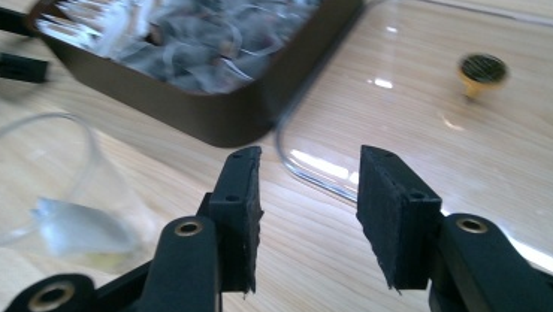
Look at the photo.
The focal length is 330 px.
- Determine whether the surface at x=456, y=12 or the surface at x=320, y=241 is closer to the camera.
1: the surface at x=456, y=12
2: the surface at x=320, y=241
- 2
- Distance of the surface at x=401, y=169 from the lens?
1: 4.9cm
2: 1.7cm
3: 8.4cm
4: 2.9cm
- 3
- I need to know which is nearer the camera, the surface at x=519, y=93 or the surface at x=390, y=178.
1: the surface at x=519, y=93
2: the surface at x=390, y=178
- 2
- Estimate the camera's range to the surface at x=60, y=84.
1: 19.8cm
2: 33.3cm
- 2
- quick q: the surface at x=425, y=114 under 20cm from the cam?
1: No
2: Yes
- 1
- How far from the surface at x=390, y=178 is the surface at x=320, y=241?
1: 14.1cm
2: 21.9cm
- 1
